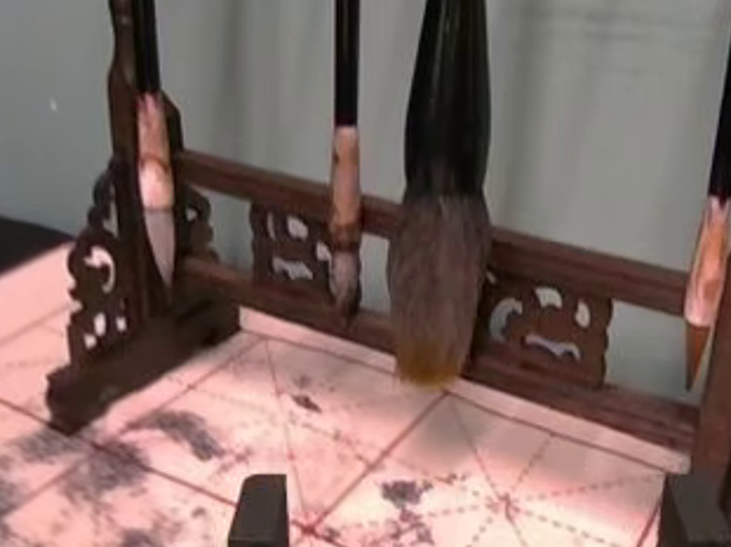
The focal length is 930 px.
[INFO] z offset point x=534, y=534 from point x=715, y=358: 0.060 m
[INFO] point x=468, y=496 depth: 0.335 m
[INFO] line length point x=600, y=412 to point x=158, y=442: 0.172 m
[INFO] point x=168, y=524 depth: 0.326 m
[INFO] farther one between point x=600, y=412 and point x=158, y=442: point x=158, y=442
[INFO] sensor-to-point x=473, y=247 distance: 0.273 m
